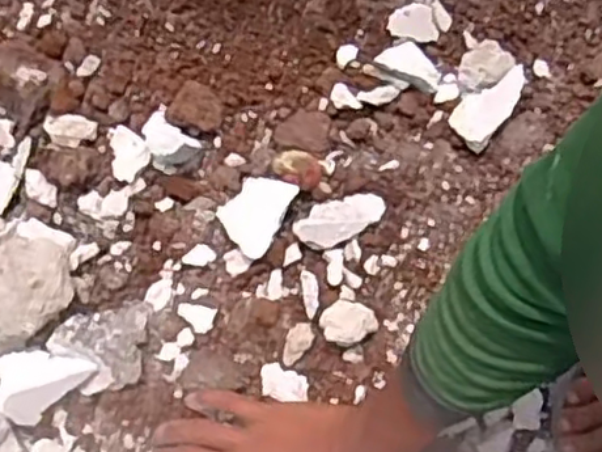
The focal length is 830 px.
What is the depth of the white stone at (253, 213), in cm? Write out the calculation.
Edges: (291, 183), (248, 260)
Physical span ≈ 7.5 cm
Span in pixels = √((291 − 248)² + (260 − 183)²) = 88 px
Distance from the camera = focal length × physical span ÷ span in pixels = 830 × 7.5 ÷ 88 = 70.7 cm
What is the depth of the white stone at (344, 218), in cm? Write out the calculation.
Edges: (298, 240), (381, 198)
Physical span ≈ 7.8 cm
Span in pixels = √((381 − 298)² + (240 − 198)²) = 93 px
Distance from the camera = focal length × physical span ÷ span in pixels = 830 × 7.8 ÷ 93 = 69.6 cm
